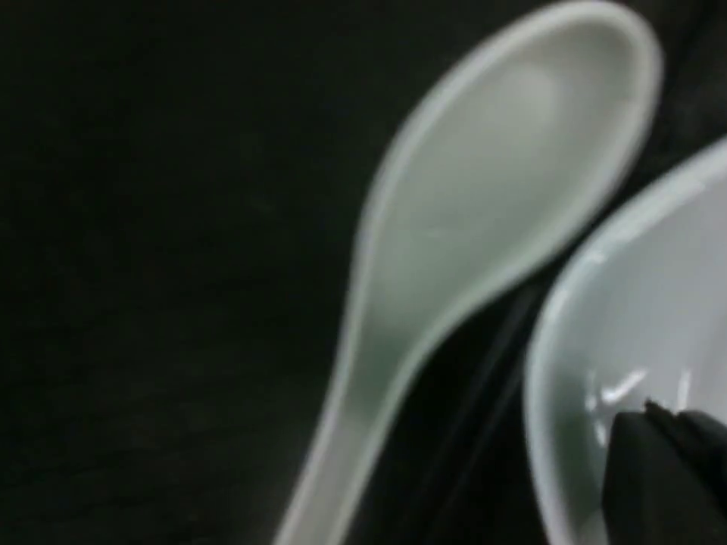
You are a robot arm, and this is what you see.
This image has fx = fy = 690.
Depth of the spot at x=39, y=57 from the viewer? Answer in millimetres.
Approximately 161 mm.
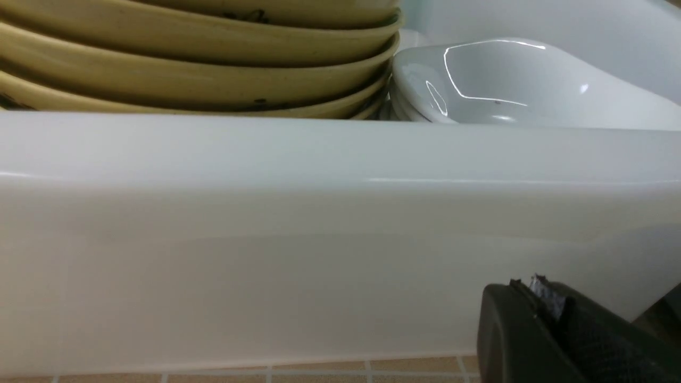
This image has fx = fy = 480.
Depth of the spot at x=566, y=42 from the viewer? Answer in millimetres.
Approximately 349 mm.
